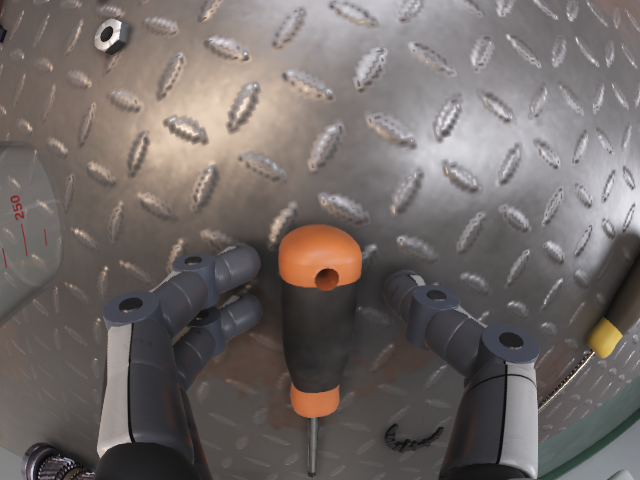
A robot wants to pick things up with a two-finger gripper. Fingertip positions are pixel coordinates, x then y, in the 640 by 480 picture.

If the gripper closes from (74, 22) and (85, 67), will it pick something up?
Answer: No

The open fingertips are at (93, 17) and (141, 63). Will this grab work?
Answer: Yes

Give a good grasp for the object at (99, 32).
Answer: [[95, 72], [134, 4]]

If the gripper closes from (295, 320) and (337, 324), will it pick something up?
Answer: No

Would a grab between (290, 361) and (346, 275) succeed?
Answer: No

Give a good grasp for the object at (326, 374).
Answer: [[261, 322], [371, 324]]

